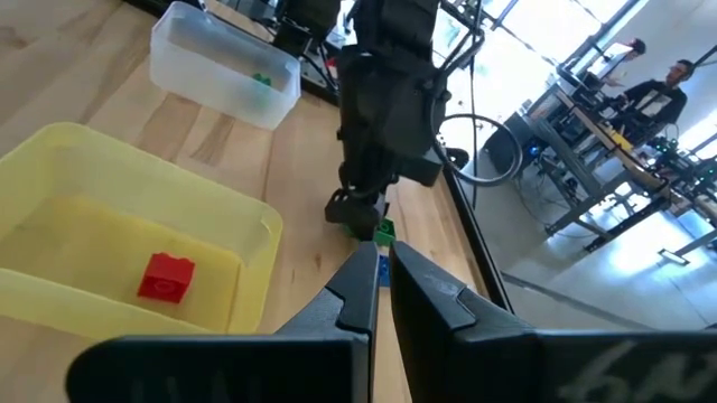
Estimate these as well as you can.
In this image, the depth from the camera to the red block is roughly 27.1 centimeters.
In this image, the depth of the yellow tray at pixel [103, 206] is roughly 30.9 centimeters.
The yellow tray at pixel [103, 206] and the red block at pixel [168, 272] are 9.7 centimeters apart.
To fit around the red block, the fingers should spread 3.1 centimeters.
